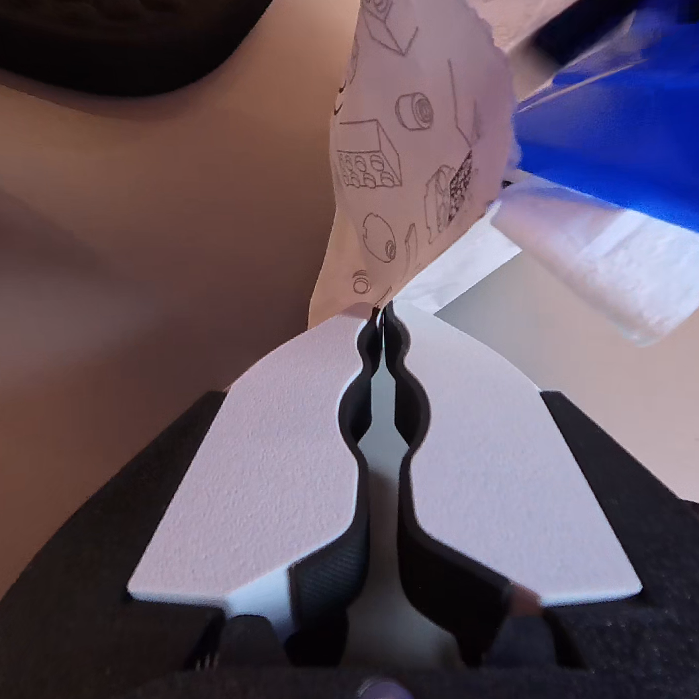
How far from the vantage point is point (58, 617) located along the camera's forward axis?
0.212 ft

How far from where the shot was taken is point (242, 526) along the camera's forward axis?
2.89 inches

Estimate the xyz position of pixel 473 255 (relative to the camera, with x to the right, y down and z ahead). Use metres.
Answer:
(0.030, -0.022, 0.121)

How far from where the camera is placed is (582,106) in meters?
0.084

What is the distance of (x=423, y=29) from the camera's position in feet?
0.311

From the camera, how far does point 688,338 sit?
175mm

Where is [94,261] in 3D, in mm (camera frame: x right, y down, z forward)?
(-82, -29, 181)

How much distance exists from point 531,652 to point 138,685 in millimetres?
41

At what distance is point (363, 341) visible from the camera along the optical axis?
11.1 cm

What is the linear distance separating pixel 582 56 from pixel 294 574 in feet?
0.338

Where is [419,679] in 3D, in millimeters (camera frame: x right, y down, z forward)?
(7, 32, 52)

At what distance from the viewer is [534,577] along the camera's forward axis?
64 millimetres

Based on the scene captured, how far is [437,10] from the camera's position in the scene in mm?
92

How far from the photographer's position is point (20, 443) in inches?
6.17
